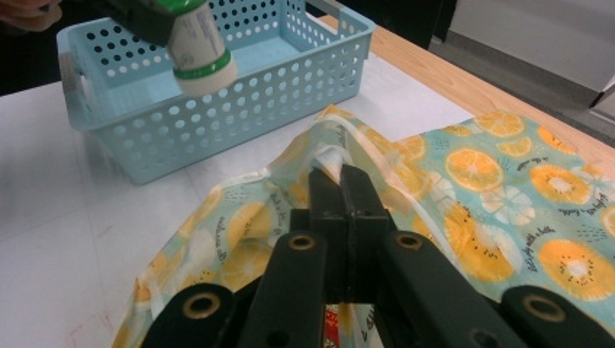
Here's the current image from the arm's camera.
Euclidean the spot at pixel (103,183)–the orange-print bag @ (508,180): 383 mm
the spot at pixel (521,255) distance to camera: 238 mm
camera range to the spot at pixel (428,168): 295 mm
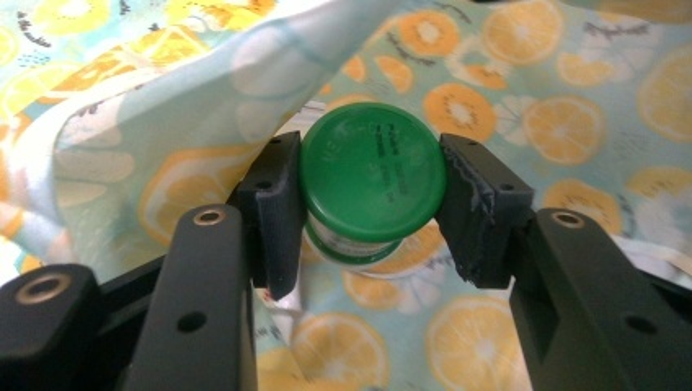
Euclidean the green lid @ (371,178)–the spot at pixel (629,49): 221 mm
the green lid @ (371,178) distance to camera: 88 mm
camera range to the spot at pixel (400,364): 167 mm
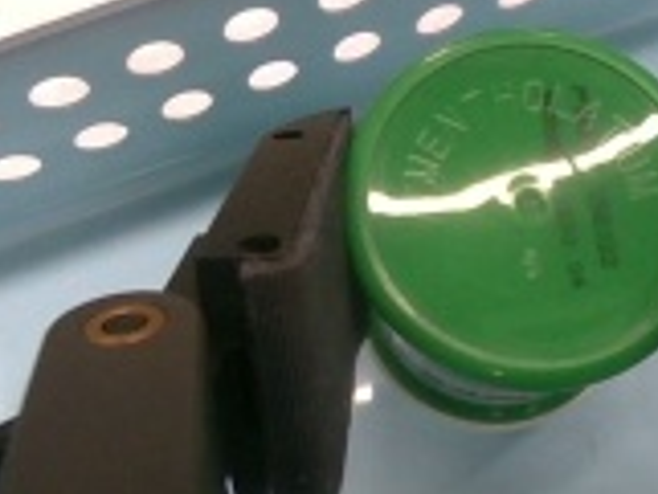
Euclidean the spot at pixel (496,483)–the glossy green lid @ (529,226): 74 mm
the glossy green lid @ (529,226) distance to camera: 88 mm
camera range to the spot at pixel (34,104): 139 mm
